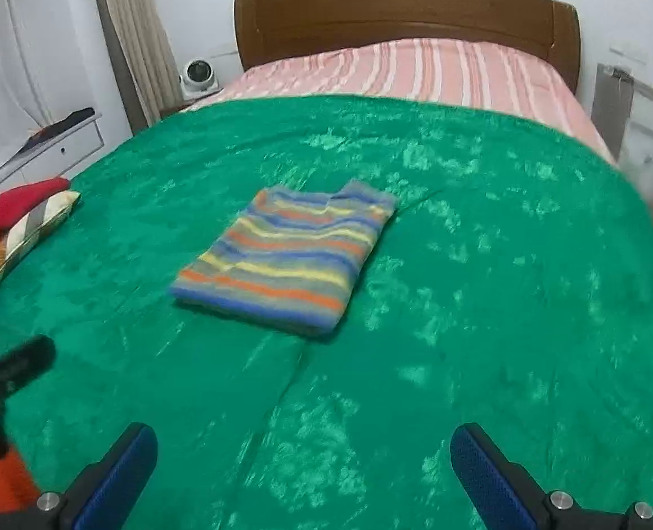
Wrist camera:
Operator: Roughly how far is the spot at (x=20, y=292) from the spot at (x=517, y=380) in the actual scene? Report lengths in mm.
Robot: I'd say 692 mm.
Operator: What is the depth value of the spot at (x=295, y=259)? Report lengths in mm.
Robot: It's 362 mm away.
Operator: Where along the depth axis is the spot at (x=194, y=282), counting from the camera? Report lengths in mm.
Robot: About 345 mm from the camera.
Operator: At what distance from the camera does the spot at (x=20, y=292) appear? Report lengths in mm.
Robot: About 415 mm.
